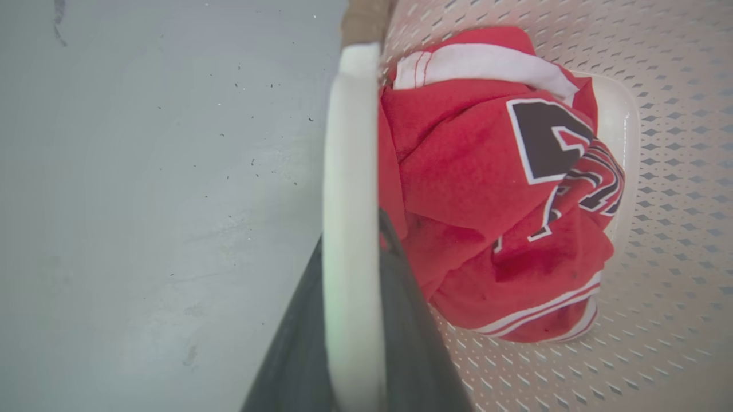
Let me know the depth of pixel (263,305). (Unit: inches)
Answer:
9.2
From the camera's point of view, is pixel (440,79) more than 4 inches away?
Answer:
yes
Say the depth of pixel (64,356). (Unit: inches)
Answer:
8.8
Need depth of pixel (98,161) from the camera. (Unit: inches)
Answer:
9.0
